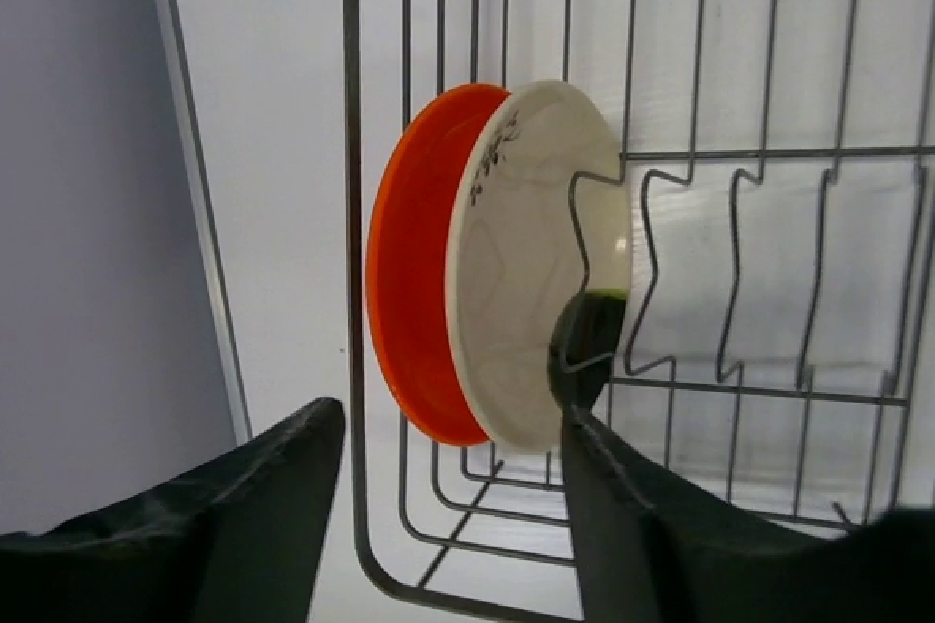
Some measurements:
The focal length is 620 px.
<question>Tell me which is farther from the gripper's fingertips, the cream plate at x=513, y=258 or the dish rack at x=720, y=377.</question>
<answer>The dish rack.</answer>
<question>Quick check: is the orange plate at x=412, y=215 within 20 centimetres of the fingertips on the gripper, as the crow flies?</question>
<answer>Yes.</answer>
